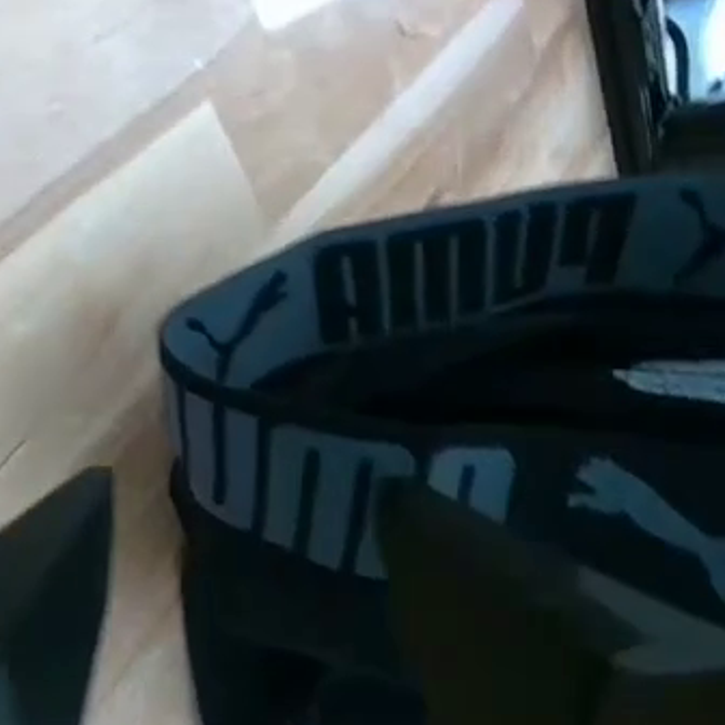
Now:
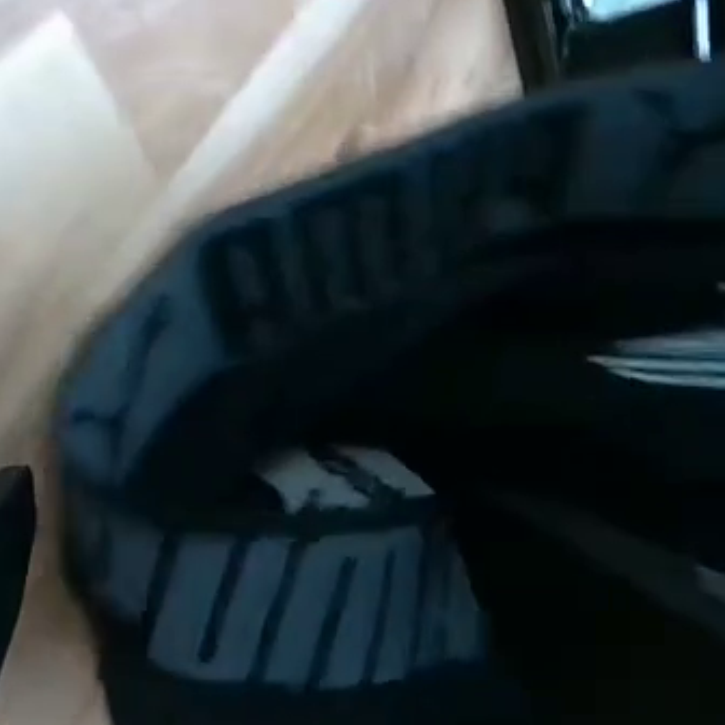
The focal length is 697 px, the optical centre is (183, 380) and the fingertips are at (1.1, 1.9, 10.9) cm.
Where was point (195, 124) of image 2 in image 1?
[299, 185]
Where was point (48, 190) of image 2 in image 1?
[187, 229]
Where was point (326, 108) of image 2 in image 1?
[414, 175]
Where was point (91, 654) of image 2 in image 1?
[178, 554]
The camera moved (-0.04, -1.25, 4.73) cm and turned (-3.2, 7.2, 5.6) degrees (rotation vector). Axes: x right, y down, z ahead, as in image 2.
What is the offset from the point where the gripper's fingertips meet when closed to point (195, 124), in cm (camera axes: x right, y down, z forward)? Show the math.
Same point in image 1: (299, 185)
Lens distortion: small
Without the rotation = (299, 185) rotated by (3.2, -7.2, -5.6) degrees = (190, 139)
Shift in y = 139 - 124 = 15 px
Pixels from centre = 139 - 380 = -241 px
Depth = (focal length * move down - pixels from centre * move ahead) / shift = (697 * (-1.25) - (-241) * 4.73) / 15 = (-871.25 - (-1139.93)) / 15 = 268.68 / 15 = 17.9 cm
Right of the camera = (x - centre x) * depth / focal length = (195 - 183) * 17.9 / 697 = 0.3 cm
Down from the camera = (y - centre y) * depth / focal length = (124 - 380) * 17.9 / 697 = -6.6 cm
From the fingertips = (right, down, depth) - fingertips = (0.3, -6.6, 17.9) - (1.1, 1.9, 10.9) = (-0.8, -8.5, 7.0) cm
Would closing now pinch that exact spot? no
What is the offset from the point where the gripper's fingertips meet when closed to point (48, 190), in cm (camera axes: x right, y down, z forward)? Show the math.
Same point in image 1: (187, 229)
Lens distortion: small
Without the rotation = (187, 229) rotated by (3.2, -7.2, -5.6) degrees = (81, 191)
Shift in x = 81 - 48 = 33 px
Pixels from centre = 81 - 183 = -102 px
Depth = (focal length * move right - pixels from centre * move ahead) / shift = (697 * (-0.04) - (-102) * 4.73) / 33 = (-27.88 - (-482.46)) / 33 = 454.58 / 33 = 13.8 cm
Right of the camera = (x - centre x) * depth / focal length = (48 - 183) * 13.8 / 697 = -2.7 cm
Down from the camera = (y - centre y) * depth / focal length = (190 - 380) * 13.8 / 697 = -3.8 cm
From the fingertips = (right, down, depth) - fingertips = (-2.7, -3.8, 13.8) - (1.1, 1.9, 10.9) = (-3.8, -5.7, 2.9) cm
Would closing now pinch that exact spot? no
